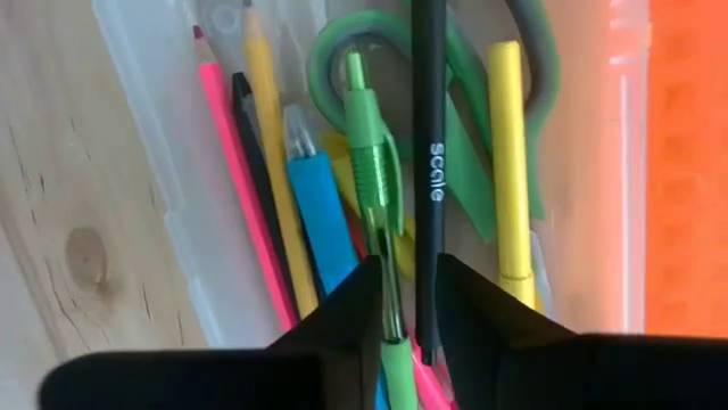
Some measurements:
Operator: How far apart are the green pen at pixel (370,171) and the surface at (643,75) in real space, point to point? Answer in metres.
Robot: Somewhere around 0.097 metres.
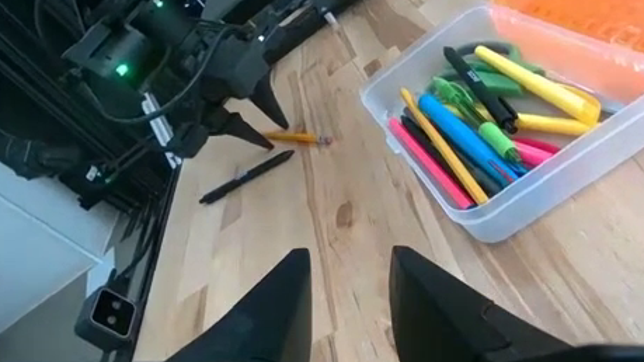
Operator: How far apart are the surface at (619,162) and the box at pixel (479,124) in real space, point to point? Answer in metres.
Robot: Somewhere around 0.092 metres.
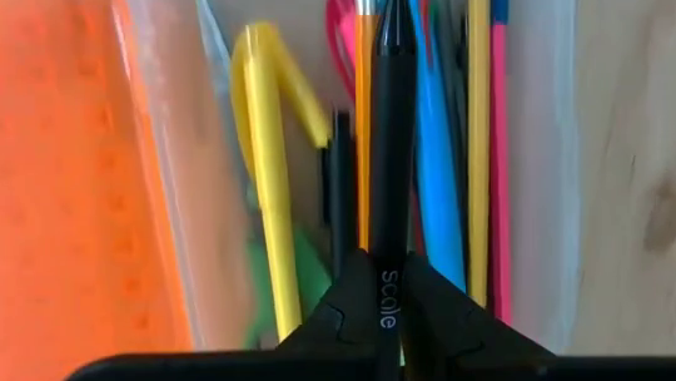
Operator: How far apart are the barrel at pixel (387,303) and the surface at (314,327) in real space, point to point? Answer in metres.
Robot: Somewhere around 0.033 metres.
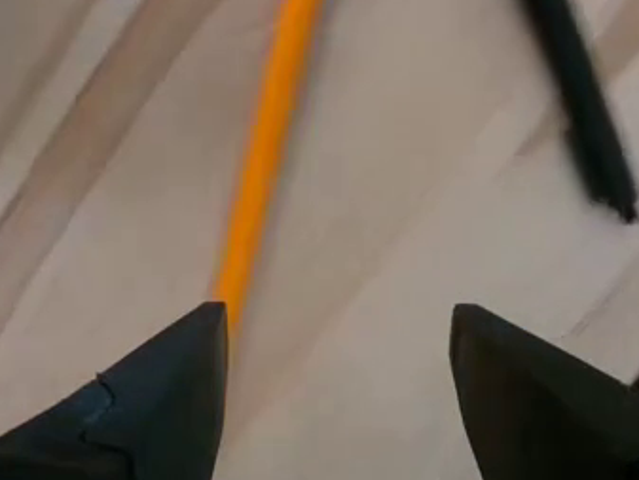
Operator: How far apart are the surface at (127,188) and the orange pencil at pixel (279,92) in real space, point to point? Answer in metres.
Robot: Somewhere around 0.040 metres.
